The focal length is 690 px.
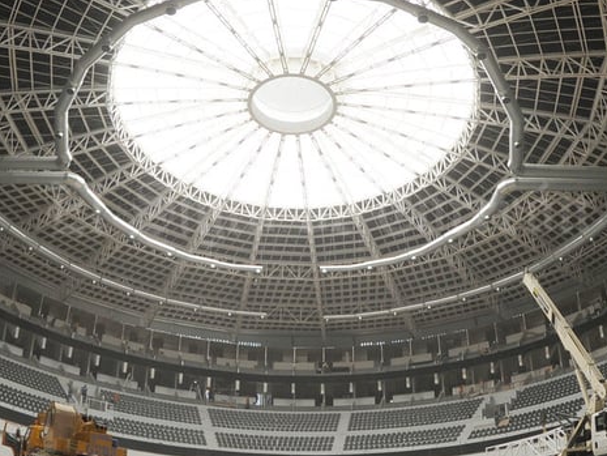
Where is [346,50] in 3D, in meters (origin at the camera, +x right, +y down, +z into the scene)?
(2.14, -8.81, 34.24)

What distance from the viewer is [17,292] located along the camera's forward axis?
56264 mm

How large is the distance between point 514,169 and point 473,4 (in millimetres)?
9697

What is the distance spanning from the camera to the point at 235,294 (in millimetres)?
57738

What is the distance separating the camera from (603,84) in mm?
32351

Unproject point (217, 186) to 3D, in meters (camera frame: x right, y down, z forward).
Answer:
(-5.57, -2.72, 45.11)

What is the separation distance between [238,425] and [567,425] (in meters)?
36.8

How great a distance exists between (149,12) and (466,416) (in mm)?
41007

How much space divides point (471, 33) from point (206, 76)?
46.0ft

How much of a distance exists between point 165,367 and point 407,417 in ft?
70.4

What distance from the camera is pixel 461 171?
138ft

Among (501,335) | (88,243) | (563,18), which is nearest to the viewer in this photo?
(563,18)

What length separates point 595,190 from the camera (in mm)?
37438

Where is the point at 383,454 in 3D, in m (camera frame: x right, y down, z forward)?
(6.16, 17.41, 53.79)

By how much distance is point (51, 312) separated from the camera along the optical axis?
58514 millimetres

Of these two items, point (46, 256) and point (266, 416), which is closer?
point (46, 256)

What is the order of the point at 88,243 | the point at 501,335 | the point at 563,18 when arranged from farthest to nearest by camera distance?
the point at 501,335 > the point at 88,243 > the point at 563,18

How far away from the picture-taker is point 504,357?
5711 cm

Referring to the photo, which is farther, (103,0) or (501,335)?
(501,335)

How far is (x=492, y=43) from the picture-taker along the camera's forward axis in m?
32.0

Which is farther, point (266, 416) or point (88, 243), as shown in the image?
point (266, 416)

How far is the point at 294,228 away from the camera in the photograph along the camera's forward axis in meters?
49.4

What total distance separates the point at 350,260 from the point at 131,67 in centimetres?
2392
